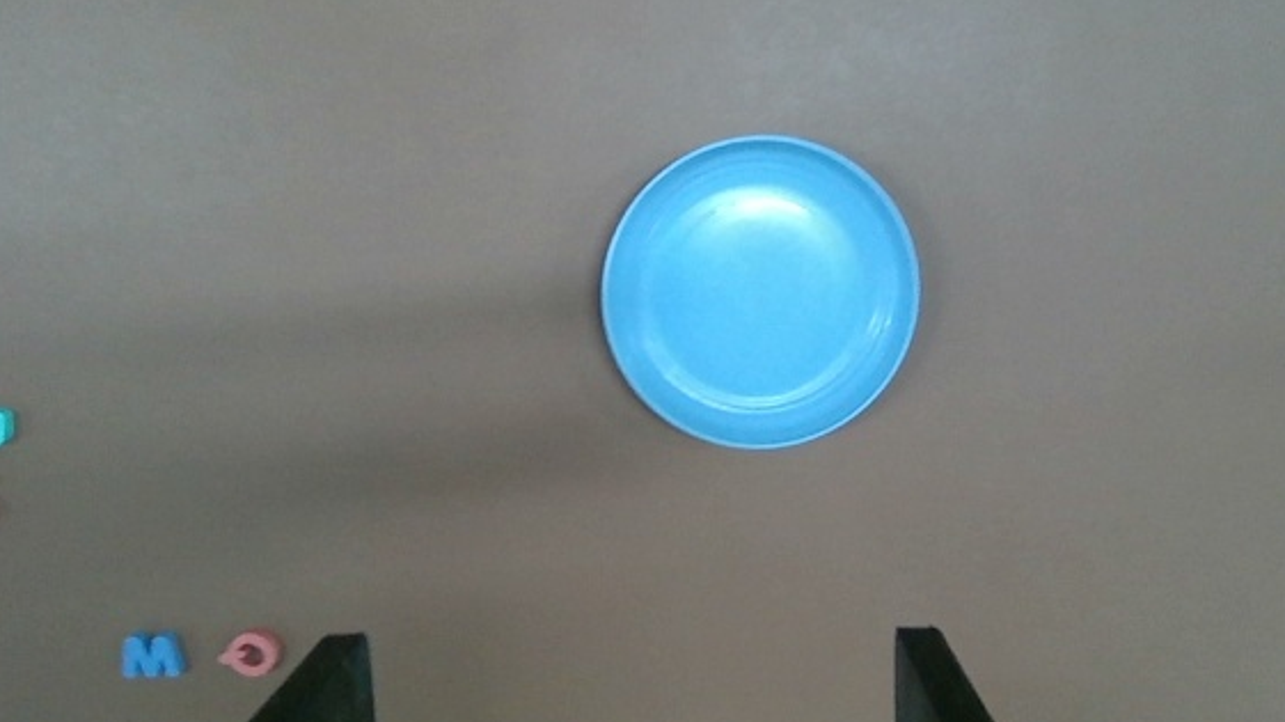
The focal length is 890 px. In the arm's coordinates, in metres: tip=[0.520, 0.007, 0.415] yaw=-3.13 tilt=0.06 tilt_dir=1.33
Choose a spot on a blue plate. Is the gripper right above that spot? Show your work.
Blue plate: at (761, 292)
Going straight down, the gripper lands at: (680, 302)
Error right in the image ≈ 0.053 m
Error up in the image ≈ 0.006 m
Image right, in the arm's axes = (cos(yaw), sin(yaw)) = (cos(-3.13), sin(-3.13)) = (-1.000, -0.012)
Image up, in the arm's axes = (-sin(yaw), cos(yaw)) = (0.012, -1.000)
Move = error right × image right + error up × image up = 0.053 × (-1.000, -0.012) + 0.006 × (0.012, -1.000) = (-0.053, -0.007) m
Goal = tip + move = (0.520, 0.007) + (-0.053, -0.007) = (0.467, 0.000) m
Distance to move = √((-0.053)² + (-0.007)²) = 0.053 m
Lined up (within 0.02 m)? 0.053 ≥ 0.02, so no
